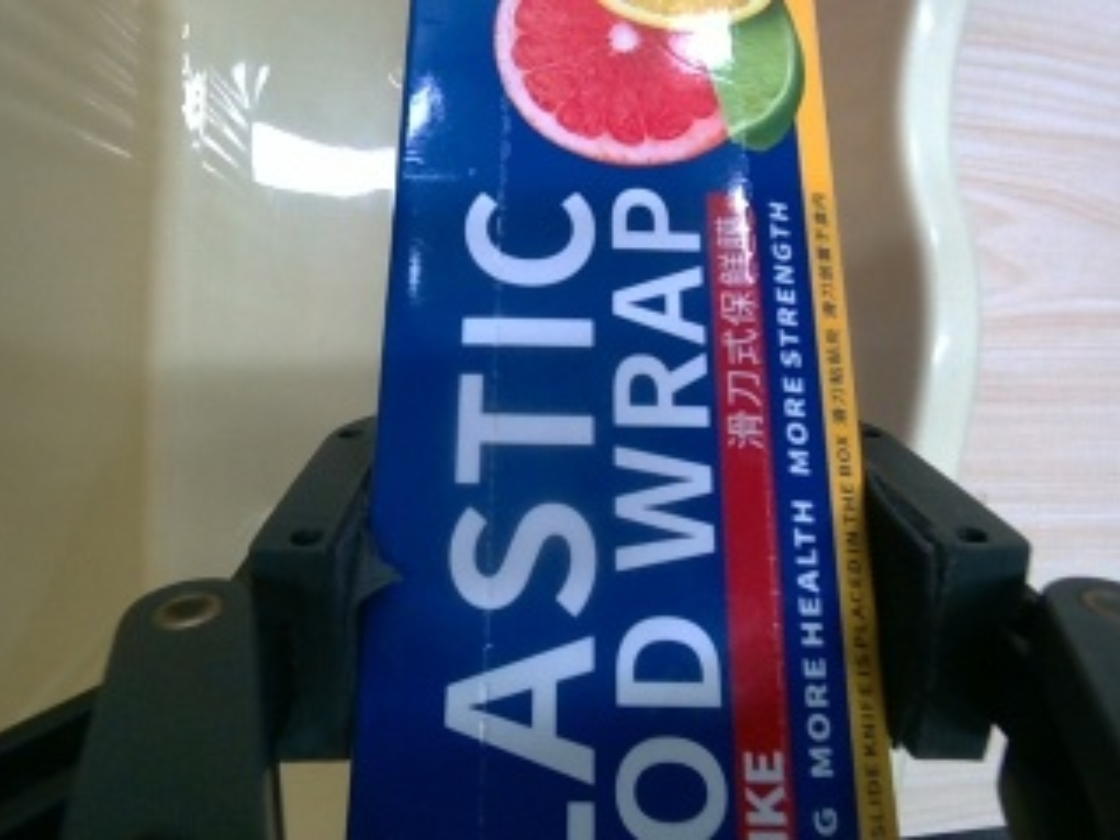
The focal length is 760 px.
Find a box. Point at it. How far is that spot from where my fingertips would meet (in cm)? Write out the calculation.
Where the fingertips would meet: at (590, 470), depth ~ 11.4 cm
Box: at (621, 670), depth ~ 7.8 cm
Forward = object depth - fingertip depth = 7.8 - 11.4 = -3.6 cm
Right of the fingertips ~ 0.0 cm
Down from the fingertips ~ 1.8 cm
Straight-line distance = sqrt(forward**2 + right**2 + down**2) = sqrt((-3.6)**2 + 0.0**2 + 1.8**2) = 4.0 cm
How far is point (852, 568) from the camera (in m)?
0.08
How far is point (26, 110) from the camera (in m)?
0.15
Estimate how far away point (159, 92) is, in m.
0.21
